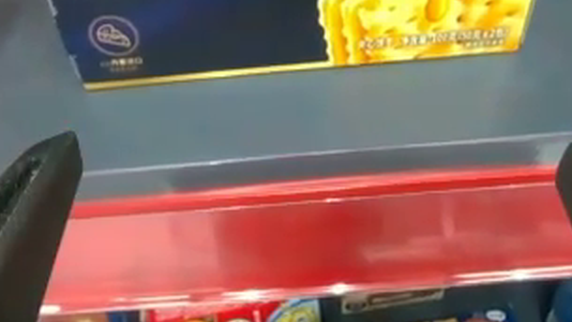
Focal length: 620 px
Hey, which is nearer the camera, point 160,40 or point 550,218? point 550,218
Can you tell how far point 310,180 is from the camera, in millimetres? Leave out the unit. 247
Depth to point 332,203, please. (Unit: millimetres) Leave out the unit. 229
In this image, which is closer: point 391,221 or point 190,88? point 391,221
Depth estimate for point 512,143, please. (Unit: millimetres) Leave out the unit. 252
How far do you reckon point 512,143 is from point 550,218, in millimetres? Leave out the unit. 36
